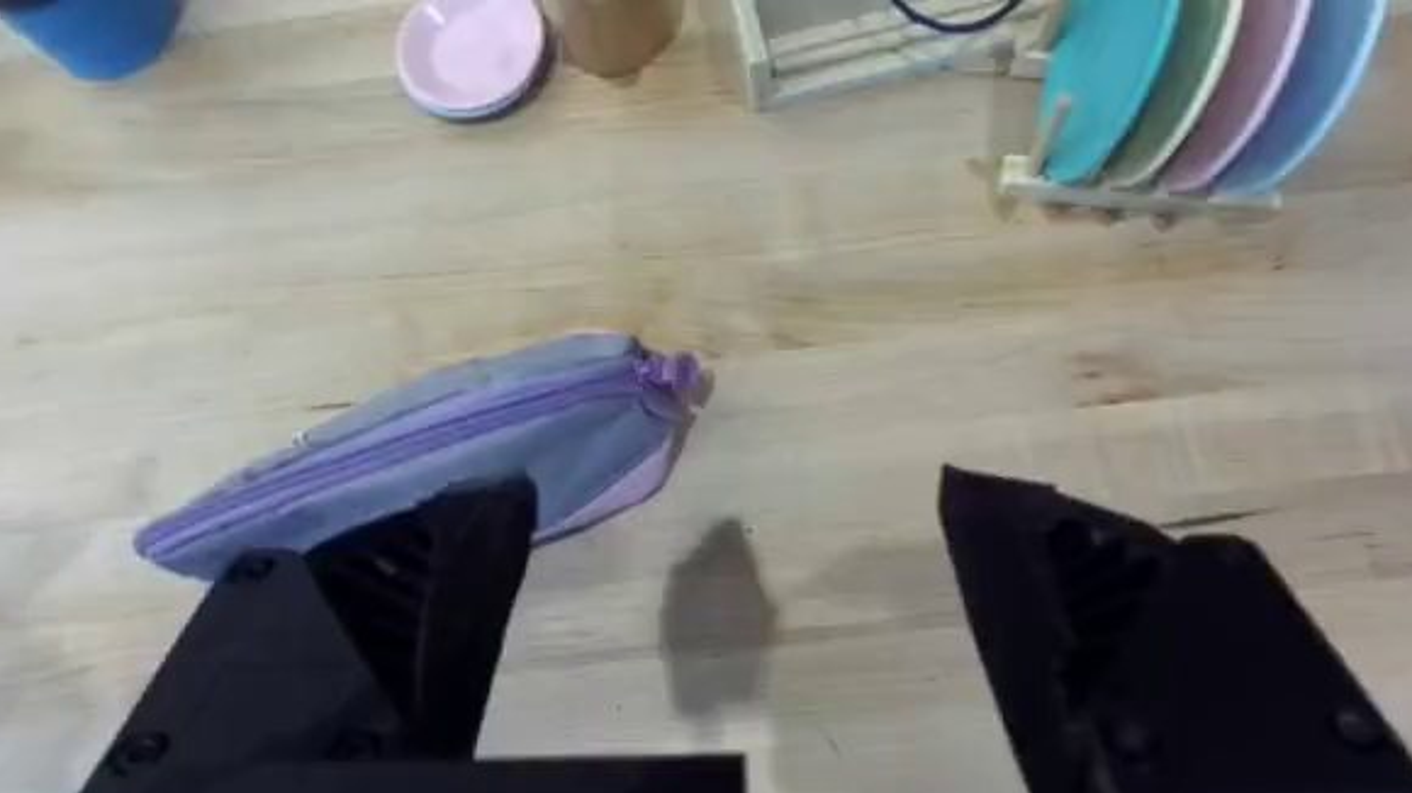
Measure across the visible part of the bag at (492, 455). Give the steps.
True span: about 24.0 cm
Opposite edges: (135, 549), (705, 400)
Span in pixels = sqrt((705 - 135)^2 + (549 - 400)^2) = 589 px
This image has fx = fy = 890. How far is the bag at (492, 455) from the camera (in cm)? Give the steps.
Depth = focal length * true span / span in pixels = 890 * 24.0 / 589 = 36.3 cm
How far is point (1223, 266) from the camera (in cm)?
42.5
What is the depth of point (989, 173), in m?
0.445
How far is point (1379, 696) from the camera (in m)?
0.374
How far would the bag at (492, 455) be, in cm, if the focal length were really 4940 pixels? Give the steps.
Depth = focal length * true span / span in pixels = 4940 * 24.0 / 589 = 201.3 cm
